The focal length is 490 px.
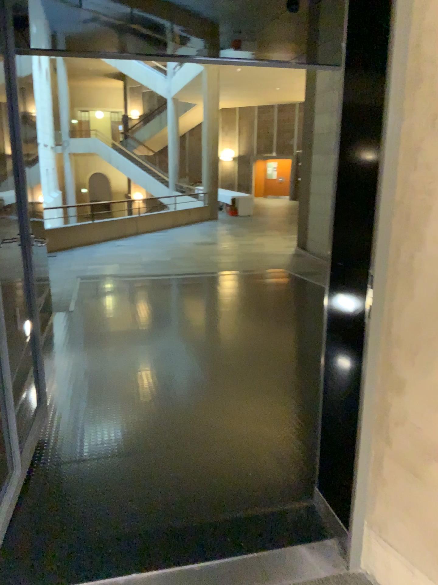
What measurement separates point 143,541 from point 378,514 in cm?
91

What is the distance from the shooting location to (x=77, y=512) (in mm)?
2113

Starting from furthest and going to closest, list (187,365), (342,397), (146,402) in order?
(187,365)
(146,402)
(342,397)

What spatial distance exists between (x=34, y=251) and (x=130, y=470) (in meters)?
1.27

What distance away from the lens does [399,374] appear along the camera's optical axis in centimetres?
152

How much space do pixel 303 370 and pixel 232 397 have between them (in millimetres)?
680

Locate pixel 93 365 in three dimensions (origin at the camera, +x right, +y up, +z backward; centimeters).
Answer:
(-99, -63, -388)

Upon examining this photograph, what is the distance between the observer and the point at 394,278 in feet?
4.91

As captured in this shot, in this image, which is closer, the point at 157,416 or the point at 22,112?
the point at 22,112

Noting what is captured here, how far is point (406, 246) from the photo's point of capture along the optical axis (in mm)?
1442

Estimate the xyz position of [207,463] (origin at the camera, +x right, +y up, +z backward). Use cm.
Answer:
(-5, -90, -248)

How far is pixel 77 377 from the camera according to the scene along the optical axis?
3.66 metres

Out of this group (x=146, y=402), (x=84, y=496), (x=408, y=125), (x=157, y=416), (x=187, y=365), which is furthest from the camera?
(x=187, y=365)

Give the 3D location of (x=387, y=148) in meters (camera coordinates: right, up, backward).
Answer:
(0.50, 0.40, -1.43)

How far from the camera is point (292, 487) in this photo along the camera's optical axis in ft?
7.46

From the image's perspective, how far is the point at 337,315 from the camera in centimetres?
183

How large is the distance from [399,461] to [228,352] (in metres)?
2.50

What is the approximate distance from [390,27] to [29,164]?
1.91 m

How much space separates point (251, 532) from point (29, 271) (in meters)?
1.74

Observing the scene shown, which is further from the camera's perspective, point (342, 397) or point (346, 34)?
point (342, 397)

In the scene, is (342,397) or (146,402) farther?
(146,402)

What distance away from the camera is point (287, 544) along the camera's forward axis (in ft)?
6.29

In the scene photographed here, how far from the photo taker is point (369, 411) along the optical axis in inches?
65.3
